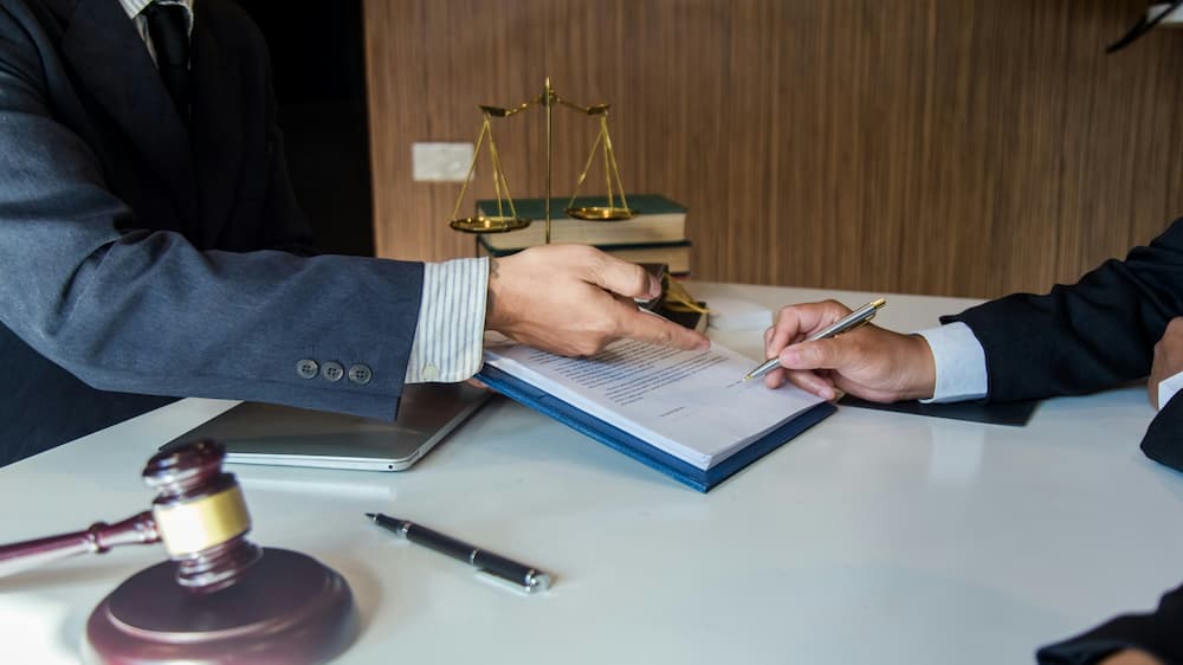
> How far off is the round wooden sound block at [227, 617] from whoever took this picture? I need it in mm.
Approx. 939 mm.
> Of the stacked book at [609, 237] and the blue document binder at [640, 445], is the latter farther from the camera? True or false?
False.
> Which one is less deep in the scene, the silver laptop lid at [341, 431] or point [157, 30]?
The silver laptop lid at [341, 431].
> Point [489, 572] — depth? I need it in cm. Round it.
Approx. 104 cm.
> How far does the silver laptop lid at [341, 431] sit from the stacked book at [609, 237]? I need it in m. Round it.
Approx. 0.63 m.
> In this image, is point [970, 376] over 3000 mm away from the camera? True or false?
False.
